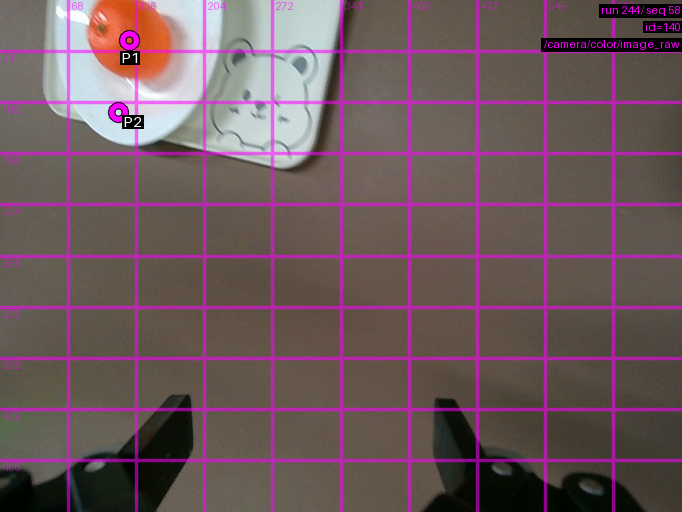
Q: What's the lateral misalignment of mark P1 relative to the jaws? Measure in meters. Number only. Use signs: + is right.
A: -0.189
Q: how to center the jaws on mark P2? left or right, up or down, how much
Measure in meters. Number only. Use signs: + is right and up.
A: -0.239, 0.187
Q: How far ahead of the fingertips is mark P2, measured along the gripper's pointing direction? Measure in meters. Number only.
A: 0.322
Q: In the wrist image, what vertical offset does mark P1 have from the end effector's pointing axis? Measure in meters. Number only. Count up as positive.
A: 0.238
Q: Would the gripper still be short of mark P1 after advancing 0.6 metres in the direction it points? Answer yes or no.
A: No.
